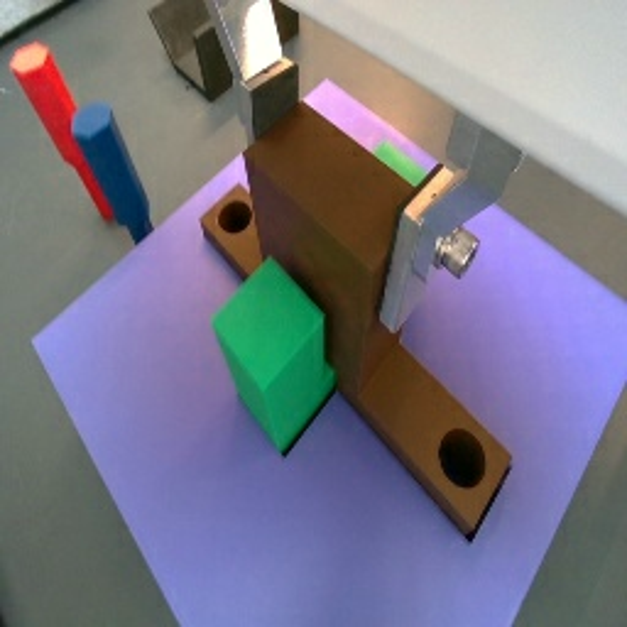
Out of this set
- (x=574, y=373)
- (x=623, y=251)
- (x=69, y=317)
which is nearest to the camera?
(x=574, y=373)

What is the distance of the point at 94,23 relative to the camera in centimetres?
42.7

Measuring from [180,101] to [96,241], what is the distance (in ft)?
0.44

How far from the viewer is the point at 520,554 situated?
0.509 ft

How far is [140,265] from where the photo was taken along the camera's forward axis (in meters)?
0.22

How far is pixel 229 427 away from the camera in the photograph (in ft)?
0.59

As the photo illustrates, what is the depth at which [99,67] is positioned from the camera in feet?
1.29

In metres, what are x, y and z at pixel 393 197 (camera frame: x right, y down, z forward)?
(0.031, -0.032, 0.136)

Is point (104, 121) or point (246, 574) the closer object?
point (246, 574)

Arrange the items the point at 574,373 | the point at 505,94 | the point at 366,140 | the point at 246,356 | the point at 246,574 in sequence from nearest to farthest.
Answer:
1. the point at 505,94
2. the point at 246,356
3. the point at 246,574
4. the point at 574,373
5. the point at 366,140

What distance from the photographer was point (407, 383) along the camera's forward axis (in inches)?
7.34

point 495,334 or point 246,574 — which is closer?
point 246,574

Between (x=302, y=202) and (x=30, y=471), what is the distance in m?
0.22

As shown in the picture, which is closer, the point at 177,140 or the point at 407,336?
the point at 407,336

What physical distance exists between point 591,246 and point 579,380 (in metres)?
0.14

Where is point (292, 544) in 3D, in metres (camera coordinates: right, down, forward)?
(-0.006, 0.072, 0.160)

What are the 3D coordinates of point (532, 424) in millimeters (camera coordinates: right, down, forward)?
(105, 38, 176)

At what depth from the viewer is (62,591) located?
0.20 m

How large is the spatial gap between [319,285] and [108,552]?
169mm

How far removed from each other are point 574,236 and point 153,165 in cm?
34.1

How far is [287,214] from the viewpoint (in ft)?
0.48

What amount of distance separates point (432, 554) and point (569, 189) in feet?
0.86

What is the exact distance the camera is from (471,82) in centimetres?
6.3
